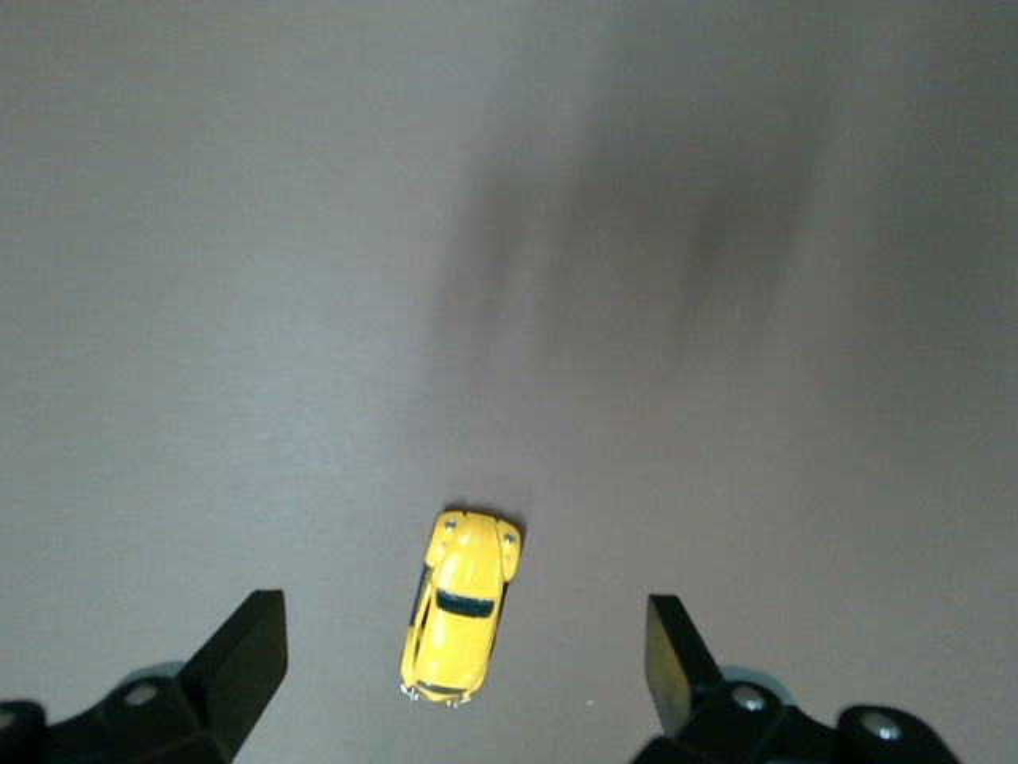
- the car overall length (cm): 10.5
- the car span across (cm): 4.5
